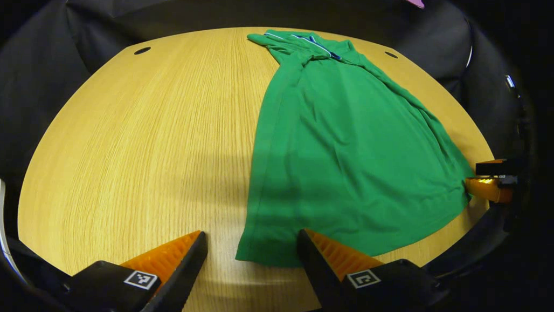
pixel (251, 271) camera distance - 114 millimeters
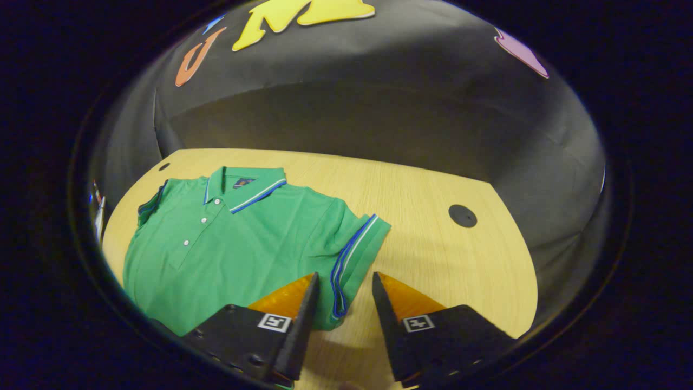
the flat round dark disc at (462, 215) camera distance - 217 millimeters
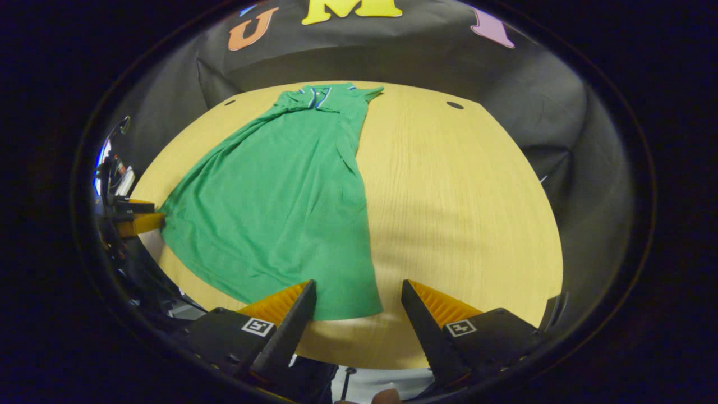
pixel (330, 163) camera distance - 227 millimeters
